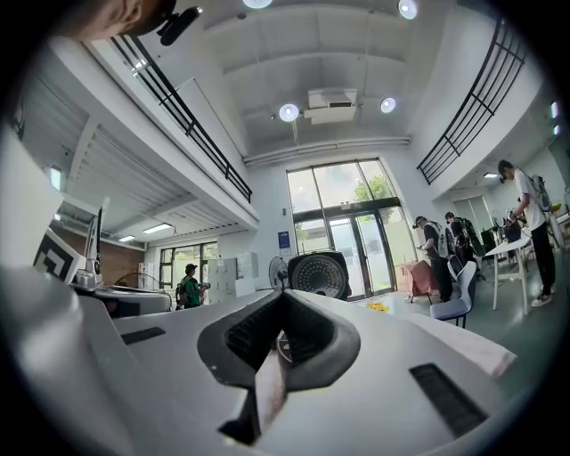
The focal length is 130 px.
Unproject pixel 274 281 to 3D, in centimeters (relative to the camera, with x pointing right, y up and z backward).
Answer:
(-24.6, -139.3, -315.4)

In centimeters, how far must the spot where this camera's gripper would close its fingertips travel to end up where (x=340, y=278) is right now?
52.2

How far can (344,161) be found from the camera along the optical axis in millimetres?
4285

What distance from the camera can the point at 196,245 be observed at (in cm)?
432.4

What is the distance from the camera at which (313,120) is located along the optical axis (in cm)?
340.2

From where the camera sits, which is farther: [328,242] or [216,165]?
[328,242]

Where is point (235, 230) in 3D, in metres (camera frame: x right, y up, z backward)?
(-1.446, -0.148, -3.824)

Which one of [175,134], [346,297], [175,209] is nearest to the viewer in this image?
[346,297]

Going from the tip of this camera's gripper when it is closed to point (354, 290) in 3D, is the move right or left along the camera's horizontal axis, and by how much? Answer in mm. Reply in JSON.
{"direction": "right", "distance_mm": 1819}

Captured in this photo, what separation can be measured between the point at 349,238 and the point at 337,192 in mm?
1460

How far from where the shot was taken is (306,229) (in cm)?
380.1

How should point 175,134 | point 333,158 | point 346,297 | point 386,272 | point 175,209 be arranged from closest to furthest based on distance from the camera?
point 346,297
point 175,134
point 175,209
point 386,272
point 333,158

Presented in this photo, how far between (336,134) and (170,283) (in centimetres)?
828.5

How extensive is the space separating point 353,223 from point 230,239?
363.3 centimetres

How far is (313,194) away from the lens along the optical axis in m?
4.095

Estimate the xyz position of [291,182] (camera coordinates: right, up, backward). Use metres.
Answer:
(0.230, 1.435, -4.356)

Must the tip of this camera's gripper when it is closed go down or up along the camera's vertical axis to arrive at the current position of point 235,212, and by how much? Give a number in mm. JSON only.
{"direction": "up", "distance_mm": 319}

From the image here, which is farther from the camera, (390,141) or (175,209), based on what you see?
(390,141)

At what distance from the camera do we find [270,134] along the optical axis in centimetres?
419.7

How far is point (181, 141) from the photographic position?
126.6 cm

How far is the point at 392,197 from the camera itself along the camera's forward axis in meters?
3.590

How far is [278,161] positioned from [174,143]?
11.910 ft

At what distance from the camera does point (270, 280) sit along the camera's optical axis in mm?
3199

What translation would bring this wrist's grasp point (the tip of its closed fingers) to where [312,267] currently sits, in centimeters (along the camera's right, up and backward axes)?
(12.8, -13.5, -46.8)

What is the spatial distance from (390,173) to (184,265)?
25.822ft

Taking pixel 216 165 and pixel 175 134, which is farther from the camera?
pixel 216 165

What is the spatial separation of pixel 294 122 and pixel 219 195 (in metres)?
3.134
